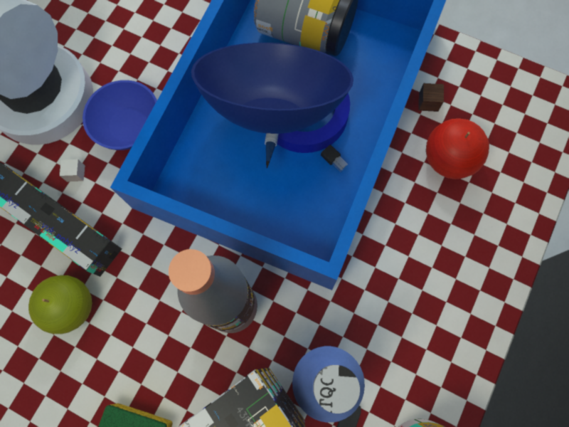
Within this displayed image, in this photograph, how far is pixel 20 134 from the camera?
609 millimetres

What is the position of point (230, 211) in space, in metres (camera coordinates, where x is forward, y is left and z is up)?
(0.605, 0.065, 0.003)

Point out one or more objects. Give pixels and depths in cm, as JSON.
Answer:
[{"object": "cube", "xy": [72, 170], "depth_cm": 60.6}, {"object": "bowl", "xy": [272, 85], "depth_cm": 60.3}, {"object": "bottle", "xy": [213, 291], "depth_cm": 38.5}]

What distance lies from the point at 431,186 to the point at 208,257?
0.305m

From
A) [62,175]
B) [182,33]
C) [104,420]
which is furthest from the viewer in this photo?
[182,33]

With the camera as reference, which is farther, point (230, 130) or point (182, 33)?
point (182, 33)

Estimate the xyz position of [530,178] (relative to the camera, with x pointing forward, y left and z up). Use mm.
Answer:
(610, -298, 42)

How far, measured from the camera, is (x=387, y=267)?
0.584m

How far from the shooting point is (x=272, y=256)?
0.531 meters

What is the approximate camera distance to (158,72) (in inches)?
26.19

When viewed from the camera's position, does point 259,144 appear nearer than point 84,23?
Yes

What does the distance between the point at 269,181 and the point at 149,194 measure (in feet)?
0.486

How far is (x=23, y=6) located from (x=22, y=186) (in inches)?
7.73

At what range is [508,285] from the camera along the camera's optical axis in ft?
1.885

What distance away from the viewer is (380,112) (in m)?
0.637

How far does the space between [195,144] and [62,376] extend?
1.007 ft

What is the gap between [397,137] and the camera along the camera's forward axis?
0.630 meters

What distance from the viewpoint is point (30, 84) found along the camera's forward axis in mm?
545
